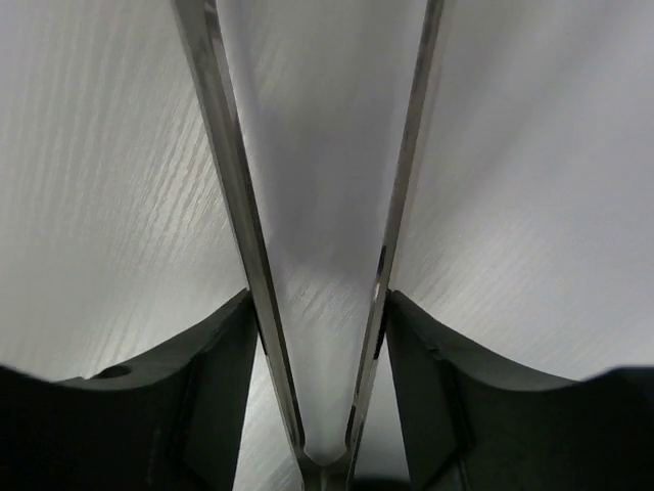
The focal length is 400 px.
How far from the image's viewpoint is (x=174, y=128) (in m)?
0.123

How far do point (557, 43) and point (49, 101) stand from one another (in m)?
0.150

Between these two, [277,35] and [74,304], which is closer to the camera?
[277,35]

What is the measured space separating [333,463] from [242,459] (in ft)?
0.145

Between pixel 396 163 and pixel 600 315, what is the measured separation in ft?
0.333

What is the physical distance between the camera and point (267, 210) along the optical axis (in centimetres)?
13.5

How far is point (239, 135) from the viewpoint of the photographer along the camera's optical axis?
12.3 cm

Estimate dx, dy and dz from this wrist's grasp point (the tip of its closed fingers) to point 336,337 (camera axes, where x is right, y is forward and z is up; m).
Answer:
(0.005, 0.008, -0.015)

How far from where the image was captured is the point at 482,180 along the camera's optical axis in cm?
12.9

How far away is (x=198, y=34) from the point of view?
10.9 centimetres

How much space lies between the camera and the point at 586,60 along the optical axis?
0.370ft

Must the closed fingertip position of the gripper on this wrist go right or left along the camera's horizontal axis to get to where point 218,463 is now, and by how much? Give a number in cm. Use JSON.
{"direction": "left", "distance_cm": 2.5}

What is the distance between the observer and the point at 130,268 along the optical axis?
0.145 m

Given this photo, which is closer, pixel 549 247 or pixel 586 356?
pixel 549 247

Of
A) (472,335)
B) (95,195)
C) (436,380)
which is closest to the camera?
(436,380)

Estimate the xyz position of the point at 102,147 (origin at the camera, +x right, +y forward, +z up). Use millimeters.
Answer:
(-72, 126, 32)

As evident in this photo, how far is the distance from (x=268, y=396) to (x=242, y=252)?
7.0 cm

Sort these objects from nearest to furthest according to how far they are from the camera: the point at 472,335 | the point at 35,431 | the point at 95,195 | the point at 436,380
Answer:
1. the point at 35,431
2. the point at 436,380
3. the point at 95,195
4. the point at 472,335

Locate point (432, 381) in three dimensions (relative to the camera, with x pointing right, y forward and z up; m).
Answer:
(0.024, 0.090, -0.030)

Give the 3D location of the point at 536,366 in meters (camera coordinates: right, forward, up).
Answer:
(0.086, 0.163, -0.049)

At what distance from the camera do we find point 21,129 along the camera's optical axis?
12.4 cm

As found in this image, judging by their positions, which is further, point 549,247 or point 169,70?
point 549,247

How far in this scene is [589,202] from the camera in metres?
0.131

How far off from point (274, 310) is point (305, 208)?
0.142 ft

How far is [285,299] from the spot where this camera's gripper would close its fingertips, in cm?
1.4

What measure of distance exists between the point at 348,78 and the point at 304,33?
1.7 cm

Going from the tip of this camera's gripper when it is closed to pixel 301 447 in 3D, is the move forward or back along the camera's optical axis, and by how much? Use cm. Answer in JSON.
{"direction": "forward", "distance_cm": 3.9}
